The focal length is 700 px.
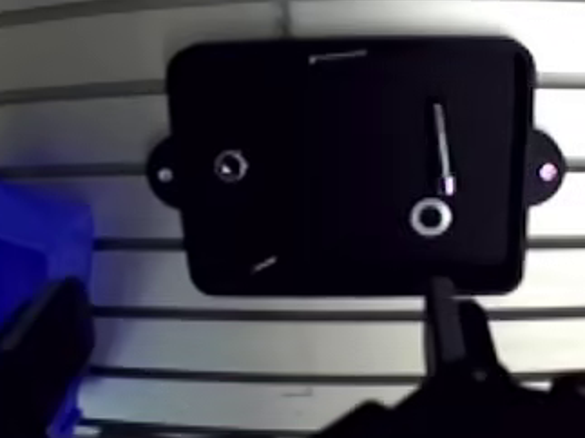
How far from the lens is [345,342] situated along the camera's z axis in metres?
0.445

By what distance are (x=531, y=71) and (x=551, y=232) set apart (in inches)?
4.16

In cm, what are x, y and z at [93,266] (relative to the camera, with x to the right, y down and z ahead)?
(-13.3, 3.2, 44.9)

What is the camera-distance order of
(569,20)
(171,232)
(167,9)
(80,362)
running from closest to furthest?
(80,362) < (569,20) < (167,9) < (171,232)

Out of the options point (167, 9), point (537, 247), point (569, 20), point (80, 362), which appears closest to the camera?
point (80, 362)

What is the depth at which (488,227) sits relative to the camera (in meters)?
0.397

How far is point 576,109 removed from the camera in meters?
0.367

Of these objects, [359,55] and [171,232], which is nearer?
[359,55]

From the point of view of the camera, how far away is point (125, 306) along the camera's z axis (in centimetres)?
45.7

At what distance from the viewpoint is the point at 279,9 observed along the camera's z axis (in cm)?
37.0

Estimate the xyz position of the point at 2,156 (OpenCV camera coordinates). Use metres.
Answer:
(-0.192, -0.040, 0.428)

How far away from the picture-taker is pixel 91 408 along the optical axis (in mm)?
498

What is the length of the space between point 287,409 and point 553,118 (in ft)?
0.867

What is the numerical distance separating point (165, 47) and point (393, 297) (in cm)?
20.5

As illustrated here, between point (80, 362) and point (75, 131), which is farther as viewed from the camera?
point (75, 131)

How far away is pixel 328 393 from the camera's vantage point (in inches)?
18.19

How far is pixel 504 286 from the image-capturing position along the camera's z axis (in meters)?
0.398

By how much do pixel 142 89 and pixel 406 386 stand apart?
25.7cm

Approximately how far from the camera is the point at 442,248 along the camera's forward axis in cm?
40.6

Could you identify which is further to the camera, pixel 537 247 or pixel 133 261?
pixel 133 261

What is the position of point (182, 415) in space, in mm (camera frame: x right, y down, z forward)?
(-82, 142, 488)

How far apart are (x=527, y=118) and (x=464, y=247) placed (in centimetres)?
9.0

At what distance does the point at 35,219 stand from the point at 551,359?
0.337 metres
